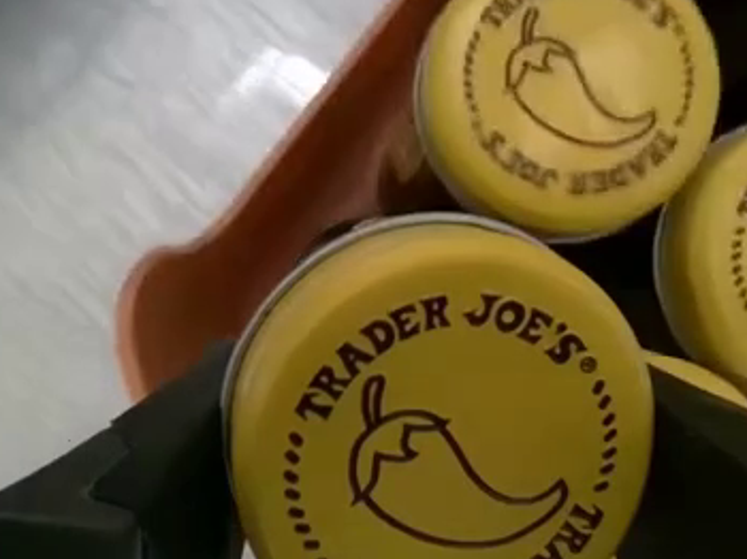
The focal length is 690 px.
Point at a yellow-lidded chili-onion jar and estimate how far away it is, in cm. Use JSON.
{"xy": [568, 60], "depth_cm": 11.4}
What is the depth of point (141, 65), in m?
0.23
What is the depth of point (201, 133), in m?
0.23
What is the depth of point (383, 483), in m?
0.08
